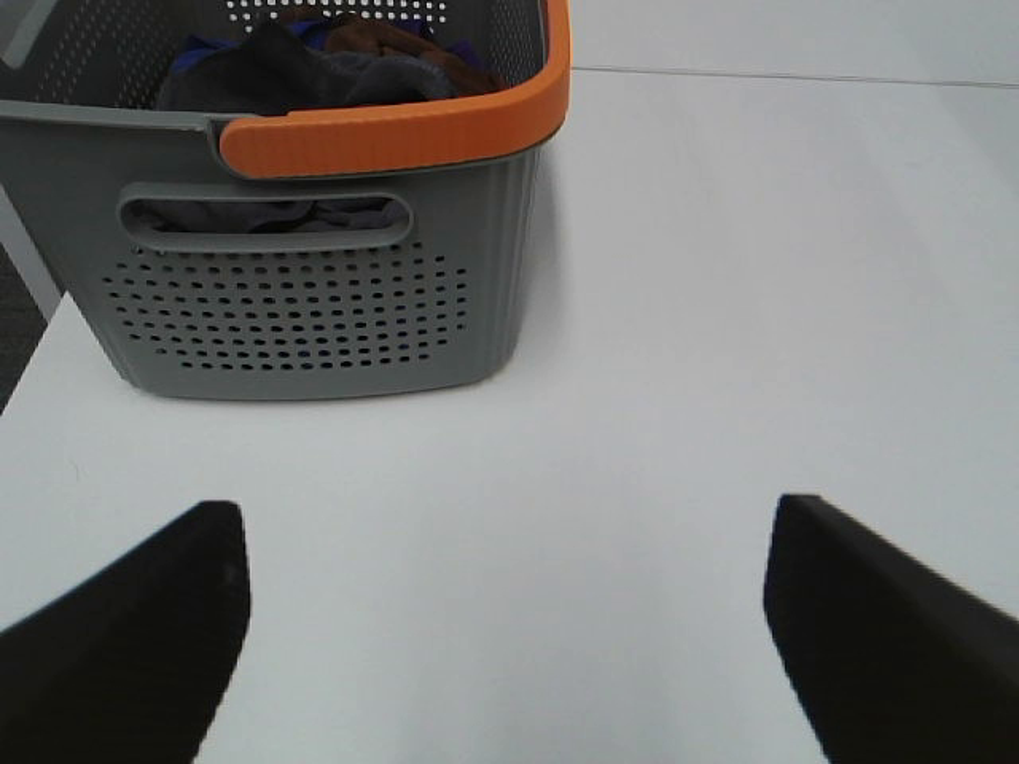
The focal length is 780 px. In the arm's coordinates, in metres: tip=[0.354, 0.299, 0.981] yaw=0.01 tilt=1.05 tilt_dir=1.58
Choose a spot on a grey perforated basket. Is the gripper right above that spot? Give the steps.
Grey perforated basket: at (304, 319)
Spot straight below the gripper: below the picture
Error right in the picture ~ -0.090 m
Error up in the picture ~ 0.195 m
Picture right, in the arm's axes = (cos(yaw), sin(yaw)) = (cos(0.01), sin(0.01)) = (1.000, 0.010)
Picture up, in the arm's axes = (-sin(yaw), cos(yaw)) = (-0.010, 1.000)
Move = error right * picture right + error up * picture up = -0.090 * (1.000, 0.010) + 0.195 * (-0.010, 1.000) = (-0.092, 0.194) m
Target = tip + move = (0.354, 0.299) + (-0.092, 0.194) = (0.262, 0.493) m
Distance to move = sqrt((-0.092)**2 + 0.194**2) = 0.215 m
Lined up (within 0.02 m)? 0.215 >= 0.02, so no
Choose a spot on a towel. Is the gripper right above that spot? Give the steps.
Towel: at (273, 72)
Spot straight below the gripper: below the picture
Error right in the picture ~ -0.133 m
Error up in the picture ~ 0.370 m
Picture right, in the arm's axes = (cos(yaw), sin(yaw)) = (cos(0.01), sin(0.01)) = (1.000, 0.010)
Picture up, in the arm's axes = (-sin(yaw), cos(yaw)) = (-0.010, 1.000)
Move = error right * picture right + error up * picture up = -0.133 * (1.000, 0.010) + 0.370 * (-0.010, 1.000) = (-0.137, 0.369) m
Target = tip + move = (0.354, 0.299) + (-0.137, 0.369) = (0.217, 0.668) m
Distance to move = sqrt((-0.137)**2 + 0.369**2) = 0.394 m
Lined up (within 0.02 m)? 0.394 >= 0.02, so no
